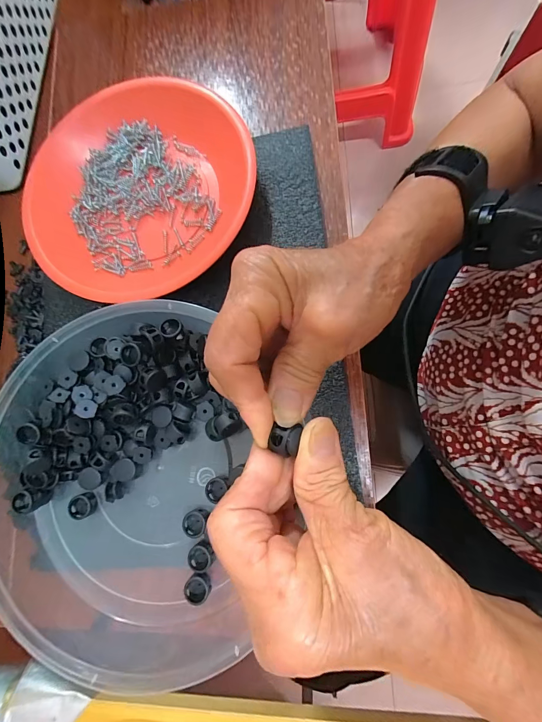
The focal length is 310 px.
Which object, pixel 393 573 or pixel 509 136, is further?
pixel 509 136

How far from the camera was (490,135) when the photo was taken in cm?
19.6

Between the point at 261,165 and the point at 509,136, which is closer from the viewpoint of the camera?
the point at 509,136

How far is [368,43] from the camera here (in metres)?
0.863

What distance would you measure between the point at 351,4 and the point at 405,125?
1.325 ft

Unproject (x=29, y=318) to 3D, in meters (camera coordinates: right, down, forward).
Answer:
(-0.215, -0.038, 0.278)

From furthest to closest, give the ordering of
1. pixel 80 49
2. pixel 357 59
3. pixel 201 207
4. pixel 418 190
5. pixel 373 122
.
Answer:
pixel 357 59 > pixel 373 122 > pixel 80 49 > pixel 201 207 > pixel 418 190

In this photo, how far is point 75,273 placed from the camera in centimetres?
25.1

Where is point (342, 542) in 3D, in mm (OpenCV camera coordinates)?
(25, 65, 111)

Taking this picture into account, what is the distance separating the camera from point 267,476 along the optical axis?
13.6cm

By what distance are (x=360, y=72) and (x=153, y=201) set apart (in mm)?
955

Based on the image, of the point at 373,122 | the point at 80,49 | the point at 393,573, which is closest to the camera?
the point at 393,573

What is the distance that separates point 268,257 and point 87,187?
0.795 feet

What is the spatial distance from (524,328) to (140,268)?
30.8cm

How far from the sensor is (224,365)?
127 millimetres

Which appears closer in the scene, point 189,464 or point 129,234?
point 189,464

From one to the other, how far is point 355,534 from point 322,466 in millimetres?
31

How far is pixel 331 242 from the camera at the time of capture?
260mm

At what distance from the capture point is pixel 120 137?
0.277 metres

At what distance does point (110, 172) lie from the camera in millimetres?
276

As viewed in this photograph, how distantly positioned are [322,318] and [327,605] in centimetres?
9.9

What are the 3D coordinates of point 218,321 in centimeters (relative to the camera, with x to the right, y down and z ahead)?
(-2.2, -1.6, 12.8)

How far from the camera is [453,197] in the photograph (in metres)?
0.178
